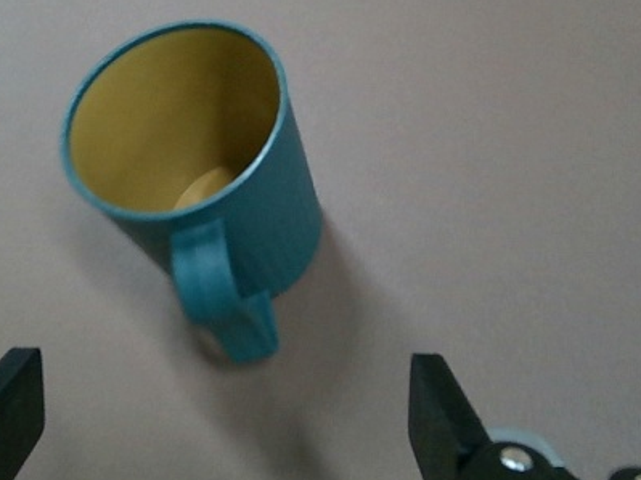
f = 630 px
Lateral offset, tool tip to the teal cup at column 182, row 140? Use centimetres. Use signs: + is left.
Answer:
+2.8
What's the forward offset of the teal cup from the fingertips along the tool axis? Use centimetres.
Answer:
12.0
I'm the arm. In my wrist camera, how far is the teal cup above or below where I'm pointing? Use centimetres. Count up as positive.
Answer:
+5.7
